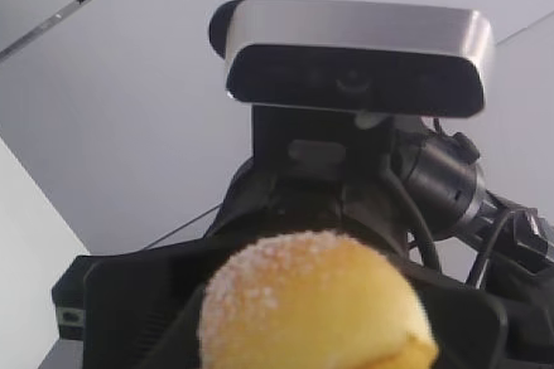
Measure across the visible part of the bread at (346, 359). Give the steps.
Actual size: about 3.3 cm
Edges: (202, 368), (436, 355)
Apparent size = sqrt((436 - 202)^2 + (368 - 355)^2) = 234 px
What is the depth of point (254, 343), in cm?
7.8
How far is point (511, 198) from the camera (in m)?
1.027
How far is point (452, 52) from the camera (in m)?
0.175
